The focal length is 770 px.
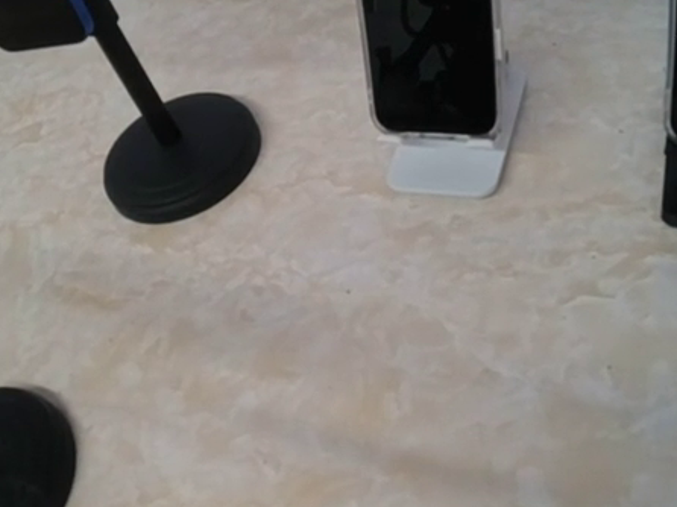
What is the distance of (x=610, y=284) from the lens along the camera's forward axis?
14.76 inches

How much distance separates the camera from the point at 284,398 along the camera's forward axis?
384 millimetres

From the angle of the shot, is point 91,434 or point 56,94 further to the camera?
point 56,94

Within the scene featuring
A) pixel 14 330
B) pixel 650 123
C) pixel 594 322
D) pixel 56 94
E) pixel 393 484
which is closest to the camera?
pixel 393 484

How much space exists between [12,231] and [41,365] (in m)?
0.136

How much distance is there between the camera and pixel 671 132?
0.362 metres

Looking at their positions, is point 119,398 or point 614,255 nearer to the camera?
point 614,255

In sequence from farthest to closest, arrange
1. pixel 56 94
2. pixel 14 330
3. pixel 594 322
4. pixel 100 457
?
pixel 56 94 → pixel 14 330 → pixel 100 457 → pixel 594 322

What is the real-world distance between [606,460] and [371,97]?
9.01 inches

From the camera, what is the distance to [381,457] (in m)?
0.350

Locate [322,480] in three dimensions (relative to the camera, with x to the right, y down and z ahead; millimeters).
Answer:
(-7, 105, 350)

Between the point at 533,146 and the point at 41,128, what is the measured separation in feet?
1.301

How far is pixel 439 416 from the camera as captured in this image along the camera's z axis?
35.5 cm

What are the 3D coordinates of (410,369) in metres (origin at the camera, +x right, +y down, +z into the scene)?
(0.035, 0.057, 0.376)

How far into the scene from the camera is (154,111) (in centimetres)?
48.7

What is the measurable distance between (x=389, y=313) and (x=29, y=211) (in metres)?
0.297

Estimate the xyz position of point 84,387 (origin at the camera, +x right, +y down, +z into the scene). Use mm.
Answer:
(-145, 76, 423)

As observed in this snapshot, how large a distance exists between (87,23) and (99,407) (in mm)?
207

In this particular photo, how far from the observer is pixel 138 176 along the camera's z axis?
502mm

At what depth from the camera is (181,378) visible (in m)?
0.409

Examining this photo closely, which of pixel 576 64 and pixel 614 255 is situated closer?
pixel 614 255

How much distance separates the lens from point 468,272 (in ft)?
1.323

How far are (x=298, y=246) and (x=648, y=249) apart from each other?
193 millimetres
